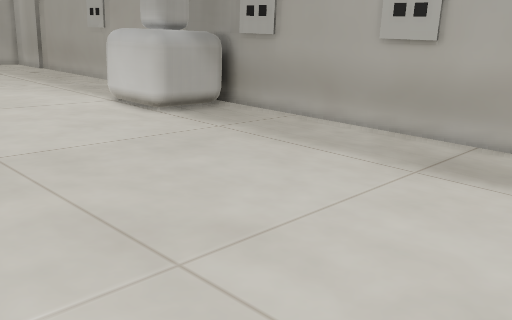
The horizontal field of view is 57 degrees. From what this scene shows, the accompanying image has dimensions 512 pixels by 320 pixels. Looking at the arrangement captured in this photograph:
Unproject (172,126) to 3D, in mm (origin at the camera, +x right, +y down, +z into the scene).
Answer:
(-196, -79, 1102)

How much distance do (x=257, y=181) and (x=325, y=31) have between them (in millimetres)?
663

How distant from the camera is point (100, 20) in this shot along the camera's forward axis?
198.9cm

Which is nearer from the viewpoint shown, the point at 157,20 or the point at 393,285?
the point at 393,285

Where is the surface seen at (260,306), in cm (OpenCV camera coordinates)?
(0.4, 12.0, 38.5)

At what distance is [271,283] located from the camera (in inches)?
16.60

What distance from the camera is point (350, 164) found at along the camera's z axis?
83.4 cm

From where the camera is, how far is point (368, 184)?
72.3cm

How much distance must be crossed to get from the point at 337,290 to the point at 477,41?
2.548 feet

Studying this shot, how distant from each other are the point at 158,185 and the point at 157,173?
0.198 ft

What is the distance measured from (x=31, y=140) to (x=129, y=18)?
1.08m

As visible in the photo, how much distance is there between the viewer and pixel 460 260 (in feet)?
1.58

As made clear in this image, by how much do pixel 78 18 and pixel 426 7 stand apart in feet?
5.40

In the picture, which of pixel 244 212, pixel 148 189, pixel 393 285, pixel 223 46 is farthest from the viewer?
pixel 223 46

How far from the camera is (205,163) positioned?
801mm

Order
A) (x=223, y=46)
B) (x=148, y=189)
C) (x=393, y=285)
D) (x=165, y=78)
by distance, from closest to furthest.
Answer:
(x=393, y=285) < (x=148, y=189) < (x=165, y=78) < (x=223, y=46)

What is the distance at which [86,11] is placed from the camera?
207.4cm

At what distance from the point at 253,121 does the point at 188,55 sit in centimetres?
30.5

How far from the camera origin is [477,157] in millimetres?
925

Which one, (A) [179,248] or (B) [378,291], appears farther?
(A) [179,248]

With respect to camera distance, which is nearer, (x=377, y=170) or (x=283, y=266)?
(x=283, y=266)

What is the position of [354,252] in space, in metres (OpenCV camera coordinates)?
(0.103, 0.097, 0.490)

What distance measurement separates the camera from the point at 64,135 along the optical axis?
964 mm
